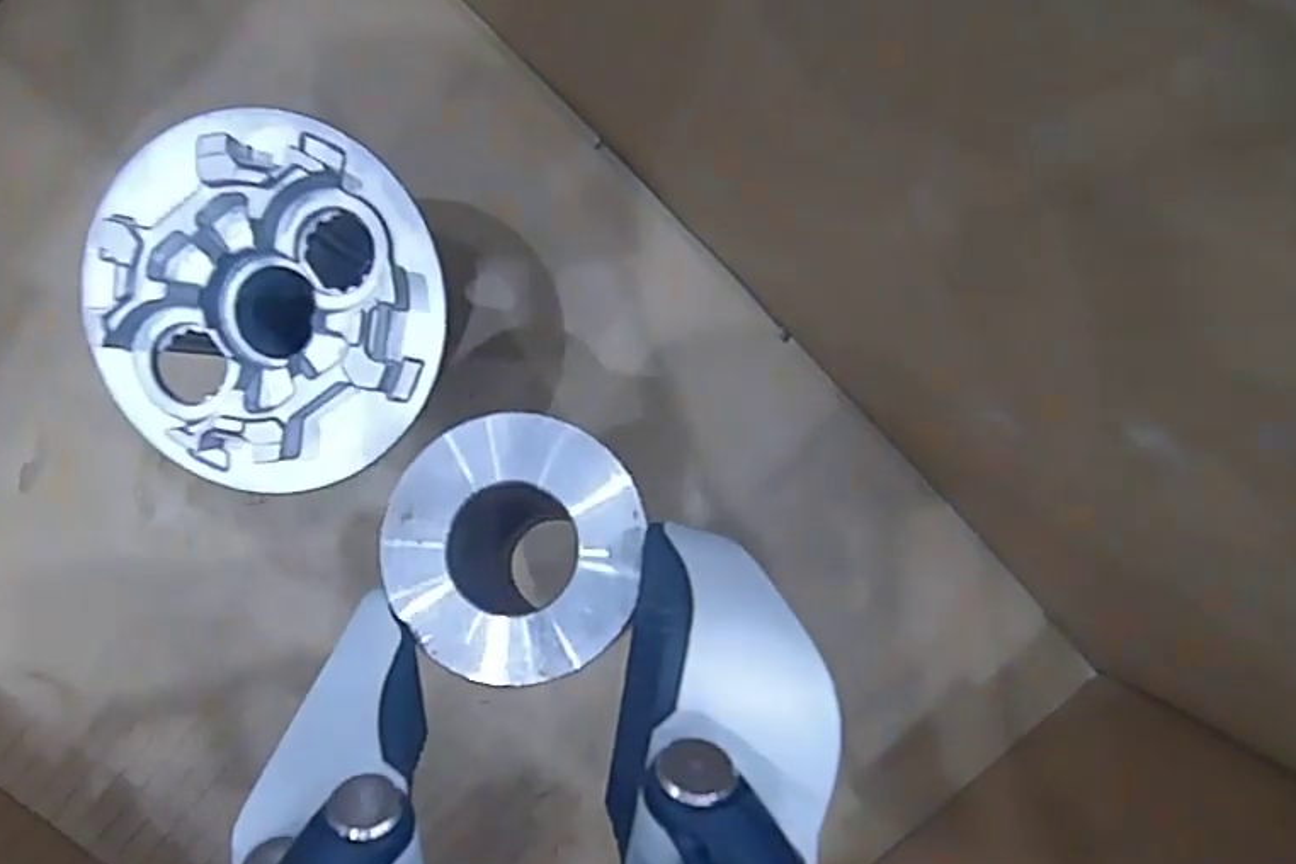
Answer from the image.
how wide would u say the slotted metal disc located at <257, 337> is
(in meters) 0.057
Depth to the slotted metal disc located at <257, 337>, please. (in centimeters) 13.2
